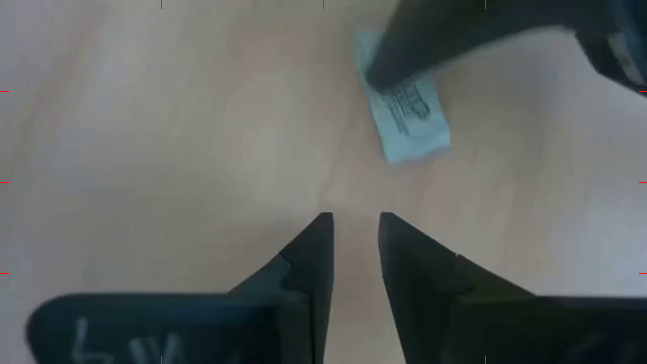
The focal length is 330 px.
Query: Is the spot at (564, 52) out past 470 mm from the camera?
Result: no
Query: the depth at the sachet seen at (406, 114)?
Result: ~154 mm
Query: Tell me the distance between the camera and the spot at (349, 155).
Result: ~141 mm
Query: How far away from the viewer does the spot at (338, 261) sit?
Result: ~133 mm
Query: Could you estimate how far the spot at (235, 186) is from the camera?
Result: ~124 mm
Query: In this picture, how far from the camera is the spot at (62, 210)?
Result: ~106 mm
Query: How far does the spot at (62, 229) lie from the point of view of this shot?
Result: ~105 mm
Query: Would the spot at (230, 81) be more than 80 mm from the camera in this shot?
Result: yes
